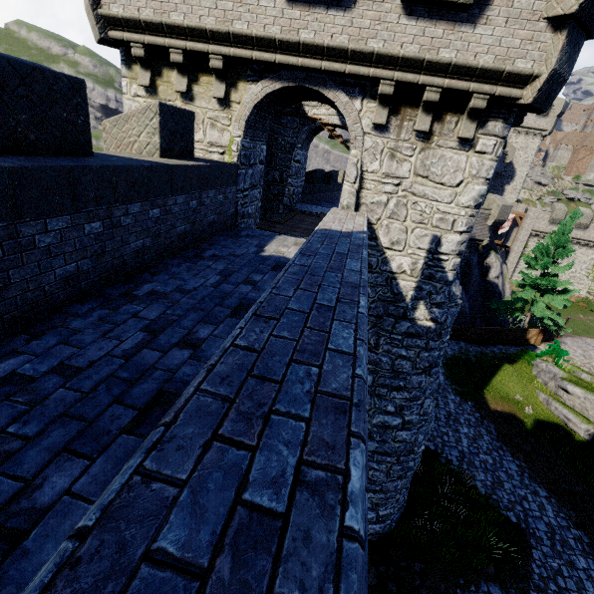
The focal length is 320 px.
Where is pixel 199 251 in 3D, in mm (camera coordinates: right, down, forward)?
(-2064, -963, 6850)

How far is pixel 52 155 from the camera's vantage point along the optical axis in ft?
13.6

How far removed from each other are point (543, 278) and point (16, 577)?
29856mm

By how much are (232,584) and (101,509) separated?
0.52m

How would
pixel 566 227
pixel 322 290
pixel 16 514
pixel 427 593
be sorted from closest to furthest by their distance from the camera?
1. pixel 16 514
2. pixel 322 290
3. pixel 427 593
4. pixel 566 227

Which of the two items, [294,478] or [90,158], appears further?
[90,158]

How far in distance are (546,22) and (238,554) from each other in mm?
9272

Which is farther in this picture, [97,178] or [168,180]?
[168,180]

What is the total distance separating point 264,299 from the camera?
2793 millimetres

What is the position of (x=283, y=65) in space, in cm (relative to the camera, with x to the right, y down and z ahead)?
(-30, -527, 725)

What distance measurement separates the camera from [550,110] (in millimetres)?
39923

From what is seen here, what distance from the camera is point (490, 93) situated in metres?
6.61

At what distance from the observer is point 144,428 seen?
2677 mm

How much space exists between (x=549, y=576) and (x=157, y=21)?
2054 centimetres

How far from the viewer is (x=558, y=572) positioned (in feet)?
36.9

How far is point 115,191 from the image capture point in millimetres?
4497

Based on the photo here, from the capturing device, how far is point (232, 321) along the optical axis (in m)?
4.41

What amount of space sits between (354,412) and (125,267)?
461 cm

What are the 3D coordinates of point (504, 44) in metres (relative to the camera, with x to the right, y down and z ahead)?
(4.13, -5.01, 6.21)

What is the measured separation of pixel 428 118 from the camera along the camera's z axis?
7246 mm

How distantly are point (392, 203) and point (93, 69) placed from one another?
322 ft

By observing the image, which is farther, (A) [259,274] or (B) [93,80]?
(B) [93,80]

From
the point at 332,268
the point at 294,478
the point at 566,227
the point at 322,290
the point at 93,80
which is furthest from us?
the point at 93,80
